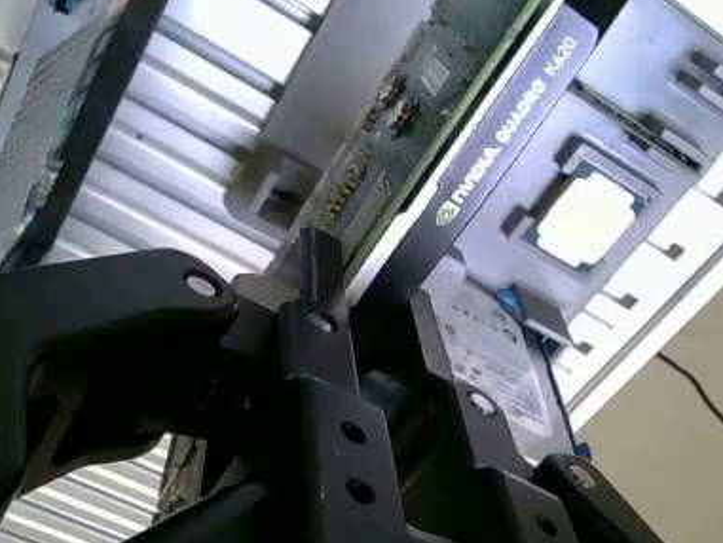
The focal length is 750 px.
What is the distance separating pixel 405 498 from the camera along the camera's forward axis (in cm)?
11.6

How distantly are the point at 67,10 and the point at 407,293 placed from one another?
15.7 cm

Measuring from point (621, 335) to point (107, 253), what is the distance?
12.52 inches

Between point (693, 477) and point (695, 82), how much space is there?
1.525m

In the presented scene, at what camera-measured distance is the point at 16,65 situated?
8.63 inches

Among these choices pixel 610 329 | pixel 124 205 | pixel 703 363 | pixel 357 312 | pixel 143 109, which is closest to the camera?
pixel 357 312

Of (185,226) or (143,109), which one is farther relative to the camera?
(185,226)

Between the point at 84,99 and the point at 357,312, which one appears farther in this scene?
the point at 84,99

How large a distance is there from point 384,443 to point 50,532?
0.548 meters

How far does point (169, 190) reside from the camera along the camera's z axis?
1.377 ft

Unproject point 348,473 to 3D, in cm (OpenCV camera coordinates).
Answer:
(-0.1, 2.2, 8.1)

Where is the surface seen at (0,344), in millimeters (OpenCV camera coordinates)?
(-38, 8, 76)

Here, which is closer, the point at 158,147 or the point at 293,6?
the point at 293,6

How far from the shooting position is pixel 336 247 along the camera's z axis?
14.4 centimetres

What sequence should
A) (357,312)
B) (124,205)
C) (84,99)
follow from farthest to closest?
(124,205) > (84,99) > (357,312)

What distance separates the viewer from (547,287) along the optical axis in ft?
1.468

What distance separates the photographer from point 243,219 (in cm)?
42.0

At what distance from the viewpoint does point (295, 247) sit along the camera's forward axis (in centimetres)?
14.3

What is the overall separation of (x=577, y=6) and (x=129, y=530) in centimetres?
53.3

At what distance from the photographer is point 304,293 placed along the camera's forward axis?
121 millimetres

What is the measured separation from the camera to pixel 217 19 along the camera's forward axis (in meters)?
0.376

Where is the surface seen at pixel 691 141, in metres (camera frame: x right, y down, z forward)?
(0.173, -0.068, 0.406)

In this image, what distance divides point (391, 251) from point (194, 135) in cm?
29.4
